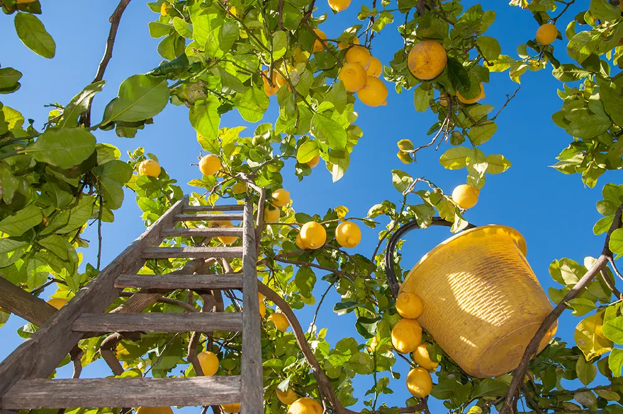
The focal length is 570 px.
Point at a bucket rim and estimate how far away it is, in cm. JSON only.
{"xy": [461, 234], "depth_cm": 111.4}
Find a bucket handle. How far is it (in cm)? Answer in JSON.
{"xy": [395, 241], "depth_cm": 124.4}
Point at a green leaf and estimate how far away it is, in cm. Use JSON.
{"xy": [63, 147], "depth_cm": 72.3}
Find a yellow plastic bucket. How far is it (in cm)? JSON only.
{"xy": [481, 299], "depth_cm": 106.6}
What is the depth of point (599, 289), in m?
1.06
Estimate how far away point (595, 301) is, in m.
1.05
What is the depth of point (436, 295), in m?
1.12
